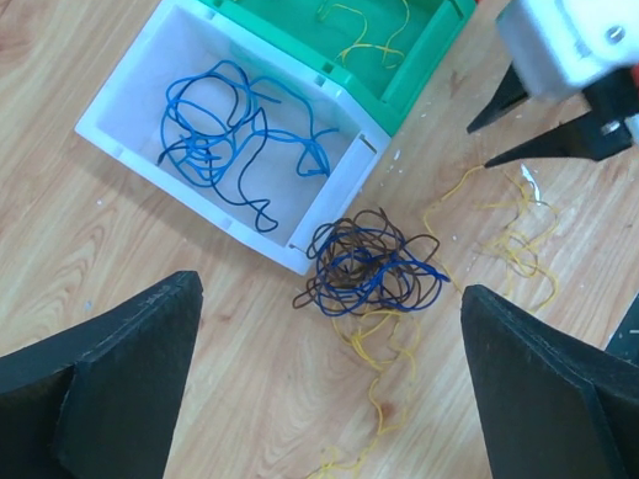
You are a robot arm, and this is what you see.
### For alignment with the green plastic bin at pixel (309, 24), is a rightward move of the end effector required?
No

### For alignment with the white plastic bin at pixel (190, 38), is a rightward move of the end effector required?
No

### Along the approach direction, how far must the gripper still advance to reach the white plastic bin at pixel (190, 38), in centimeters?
~27.6 cm

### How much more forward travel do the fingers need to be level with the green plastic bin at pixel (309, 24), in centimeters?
~32.1 cm

